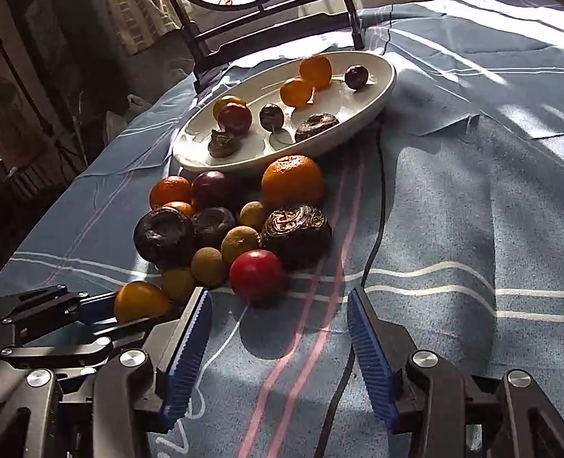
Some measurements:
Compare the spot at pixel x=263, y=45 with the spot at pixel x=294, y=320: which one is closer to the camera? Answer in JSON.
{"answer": "spot at pixel x=294, y=320"}

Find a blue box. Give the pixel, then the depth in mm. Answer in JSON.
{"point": null, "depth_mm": null}

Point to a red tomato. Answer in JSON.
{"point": [256, 274]}

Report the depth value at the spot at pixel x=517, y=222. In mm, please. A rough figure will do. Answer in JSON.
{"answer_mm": 160}

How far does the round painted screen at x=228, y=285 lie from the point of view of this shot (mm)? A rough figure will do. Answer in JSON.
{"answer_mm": null}

